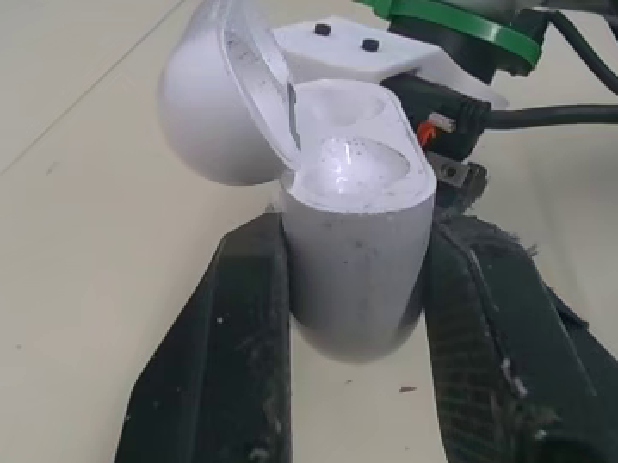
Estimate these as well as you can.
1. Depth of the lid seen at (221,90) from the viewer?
Depth: 8.8 centimeters.
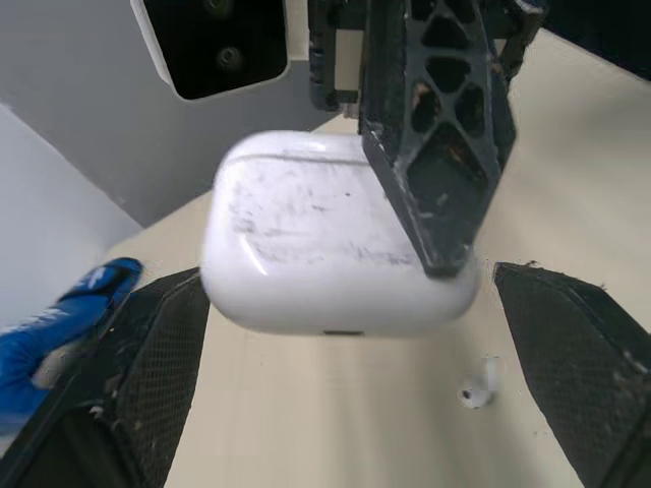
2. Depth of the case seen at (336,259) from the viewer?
Depth: 7.5 centimeters.
